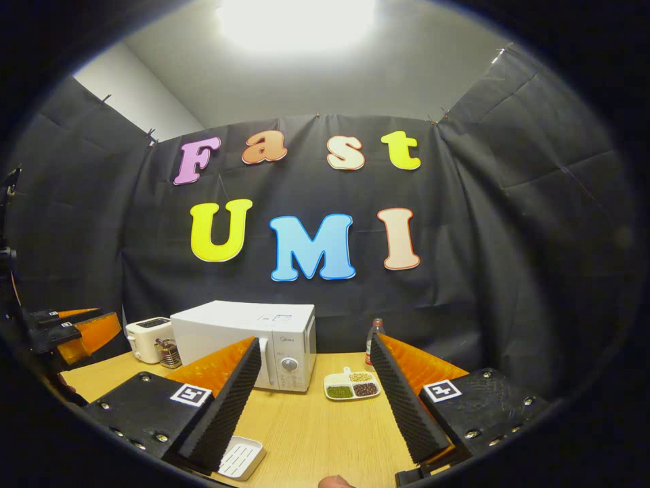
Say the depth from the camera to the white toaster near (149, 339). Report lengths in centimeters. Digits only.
48.0

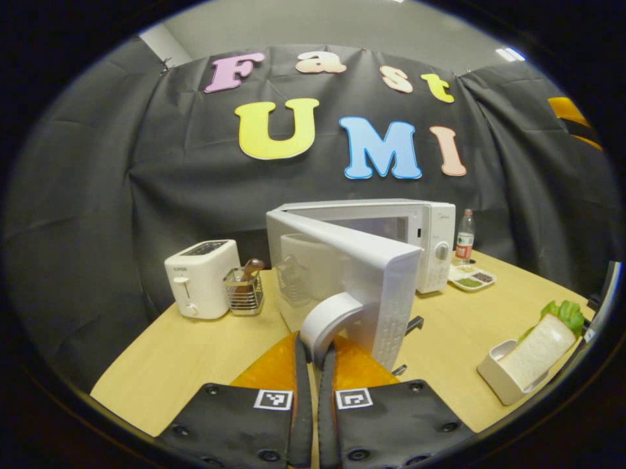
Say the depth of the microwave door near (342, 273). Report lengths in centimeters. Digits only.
13.2

